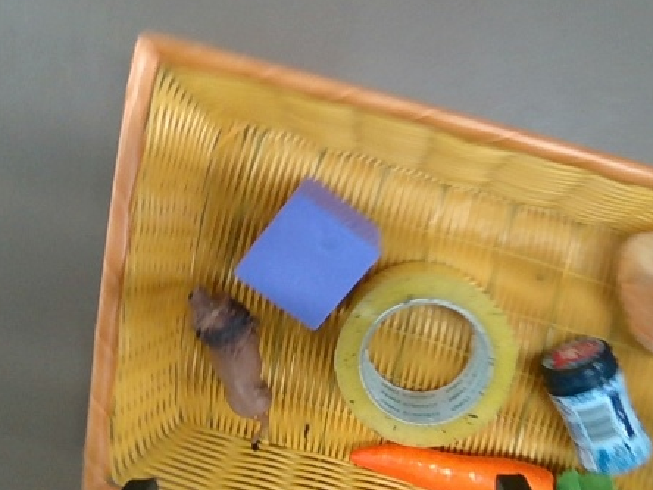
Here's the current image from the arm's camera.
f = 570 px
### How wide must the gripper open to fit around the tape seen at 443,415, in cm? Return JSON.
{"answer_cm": 11.2}

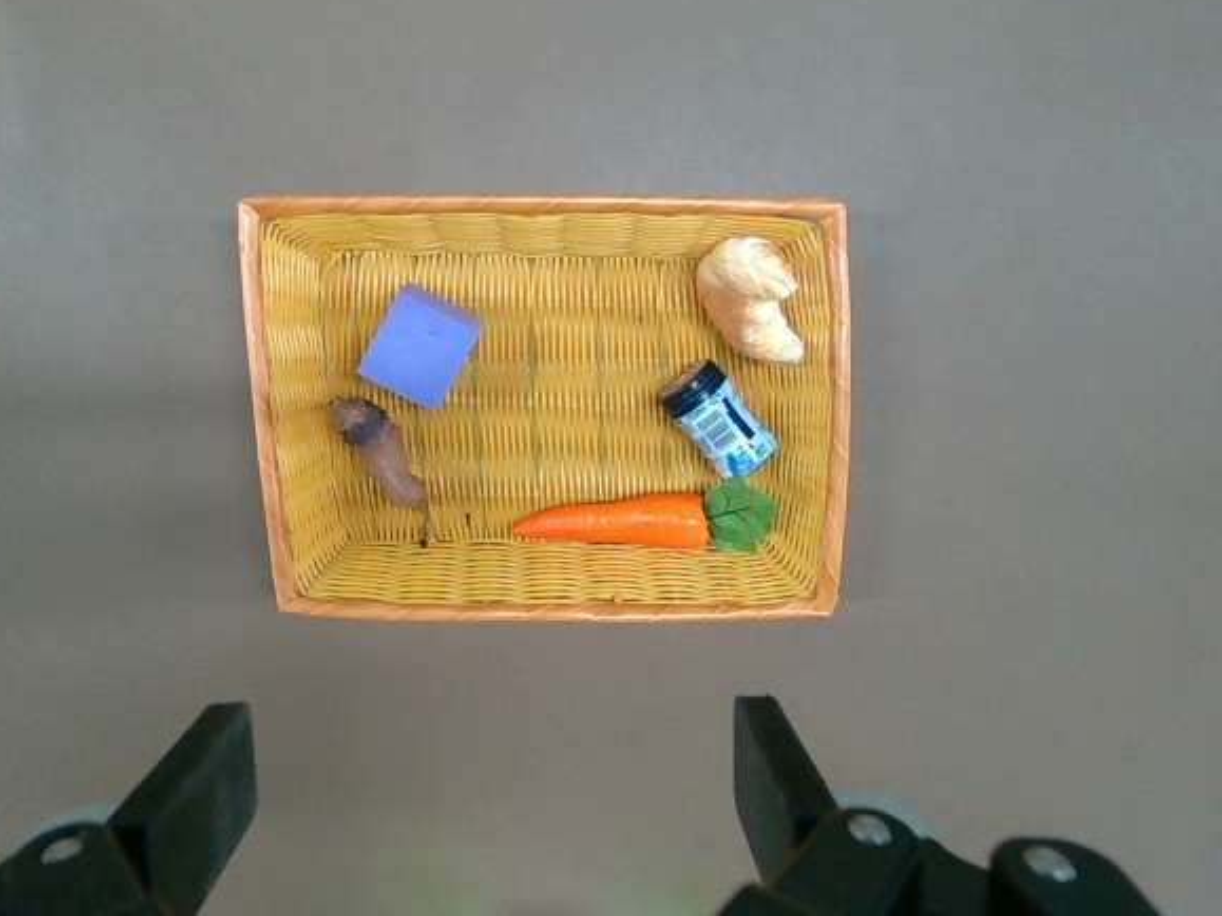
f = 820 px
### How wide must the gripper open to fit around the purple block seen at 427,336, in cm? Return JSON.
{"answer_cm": 5.9}

